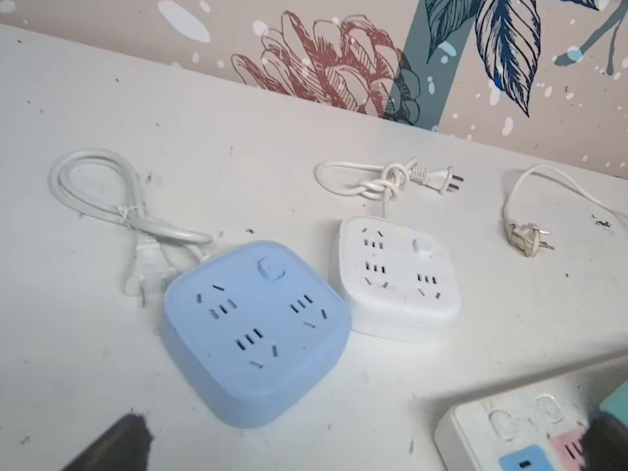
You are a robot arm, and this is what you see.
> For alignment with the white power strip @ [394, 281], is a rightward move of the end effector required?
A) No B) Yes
B
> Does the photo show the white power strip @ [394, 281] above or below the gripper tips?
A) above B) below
A
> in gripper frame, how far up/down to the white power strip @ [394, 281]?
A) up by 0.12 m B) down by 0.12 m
B
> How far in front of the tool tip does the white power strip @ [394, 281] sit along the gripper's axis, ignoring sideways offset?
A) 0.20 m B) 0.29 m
A
